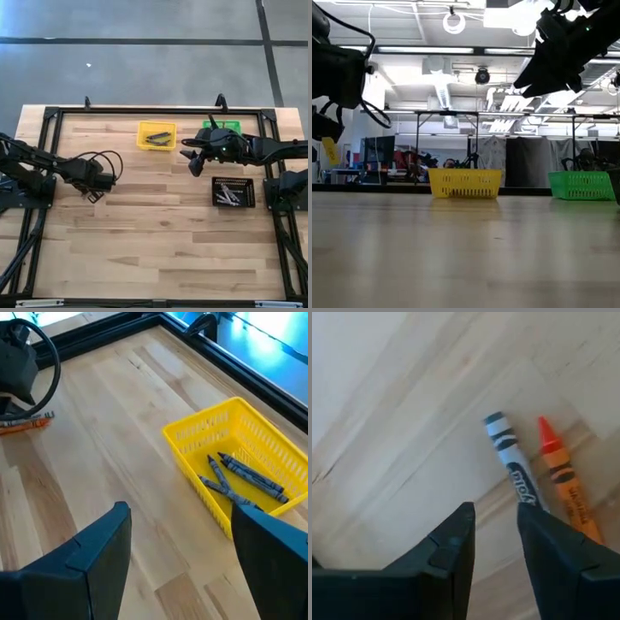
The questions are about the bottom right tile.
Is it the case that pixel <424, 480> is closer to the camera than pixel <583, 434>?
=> no
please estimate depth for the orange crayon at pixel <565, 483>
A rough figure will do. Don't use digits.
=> ten centimetres
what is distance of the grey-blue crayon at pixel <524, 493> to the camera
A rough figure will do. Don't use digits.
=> eleven centimetres
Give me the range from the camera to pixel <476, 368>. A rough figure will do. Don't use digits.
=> eleven centimetres
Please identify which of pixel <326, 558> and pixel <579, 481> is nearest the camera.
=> pixel <579, 481>
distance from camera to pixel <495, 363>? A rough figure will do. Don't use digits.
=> eleven centimetres
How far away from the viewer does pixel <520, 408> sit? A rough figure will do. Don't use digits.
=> eleven centimetres
